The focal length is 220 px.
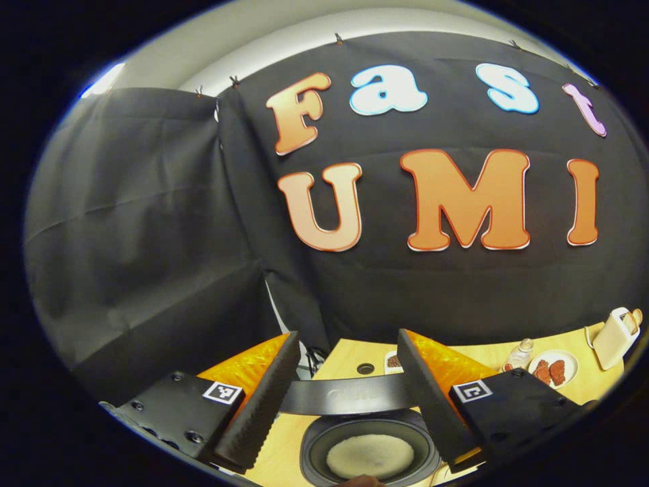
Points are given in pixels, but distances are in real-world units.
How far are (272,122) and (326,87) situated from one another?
0.953 ft

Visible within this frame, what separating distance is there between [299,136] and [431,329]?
35.63 inches

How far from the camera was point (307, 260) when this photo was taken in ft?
3.030

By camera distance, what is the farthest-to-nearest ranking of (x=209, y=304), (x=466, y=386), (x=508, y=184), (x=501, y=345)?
1. (x=209, y=304)
2. (x=501, y=345)
3. (x=508, y=184)
4. (x=466, y=386)

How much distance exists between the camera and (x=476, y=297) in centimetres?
49.2

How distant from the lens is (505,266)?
431mm

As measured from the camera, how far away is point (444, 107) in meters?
0.427

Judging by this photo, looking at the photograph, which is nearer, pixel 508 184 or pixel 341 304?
pixel 508 184

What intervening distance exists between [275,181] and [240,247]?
367mm

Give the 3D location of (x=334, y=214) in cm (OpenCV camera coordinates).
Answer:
(3.3, -11.2, 73.6)

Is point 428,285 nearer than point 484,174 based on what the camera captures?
No

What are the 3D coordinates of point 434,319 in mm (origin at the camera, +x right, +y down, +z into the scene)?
(345, 277, 584)

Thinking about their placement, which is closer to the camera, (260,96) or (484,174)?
(484,174)

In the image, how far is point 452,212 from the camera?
1.626 ft

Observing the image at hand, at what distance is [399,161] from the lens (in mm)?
548

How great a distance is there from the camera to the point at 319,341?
1.086m

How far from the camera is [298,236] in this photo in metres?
0.865

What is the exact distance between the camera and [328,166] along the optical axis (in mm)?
692

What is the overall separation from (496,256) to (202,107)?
1.444 m

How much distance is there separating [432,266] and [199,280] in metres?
0.788

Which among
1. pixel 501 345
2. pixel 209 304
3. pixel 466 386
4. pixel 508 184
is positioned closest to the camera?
pixel 466 386

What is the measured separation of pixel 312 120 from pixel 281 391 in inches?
33.30

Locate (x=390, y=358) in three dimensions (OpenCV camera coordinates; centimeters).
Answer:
(21.0, 43.4, 60.1)
